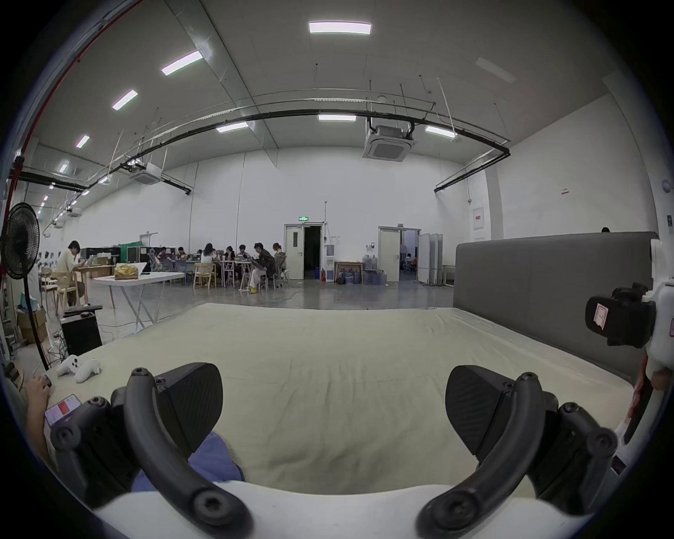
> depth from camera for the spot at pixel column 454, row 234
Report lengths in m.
Roughly 7.673 metres.
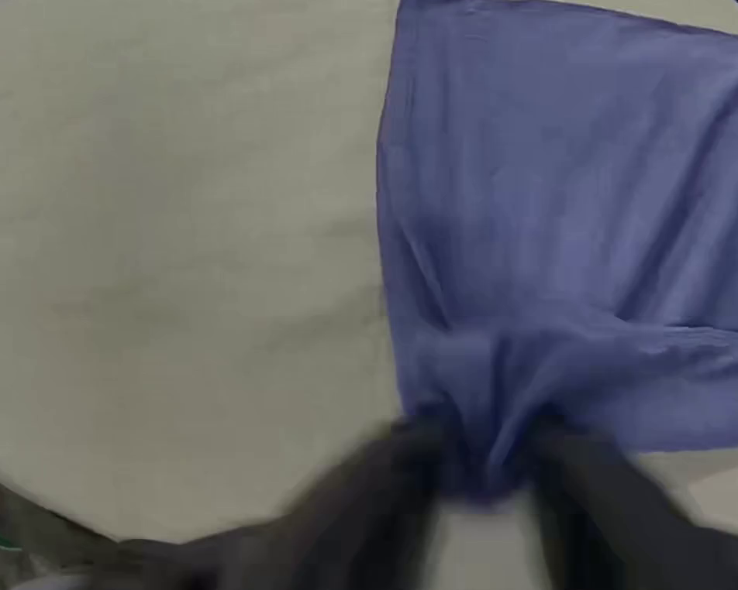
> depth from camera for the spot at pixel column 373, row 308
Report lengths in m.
Roughly 0.196 metres.
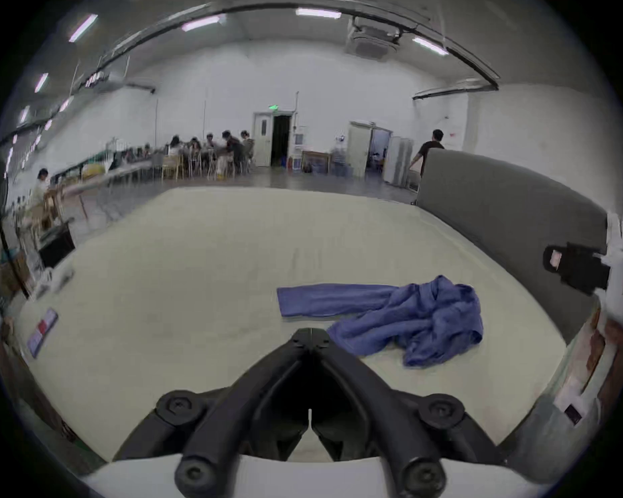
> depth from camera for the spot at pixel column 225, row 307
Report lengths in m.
Roughly 0.347 metres.
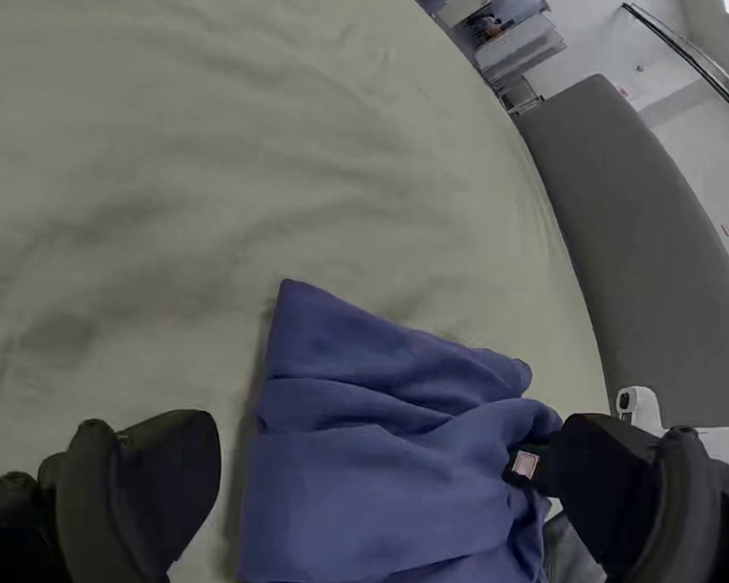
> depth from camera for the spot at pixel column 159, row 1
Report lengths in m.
Roughly 0.159 metres.
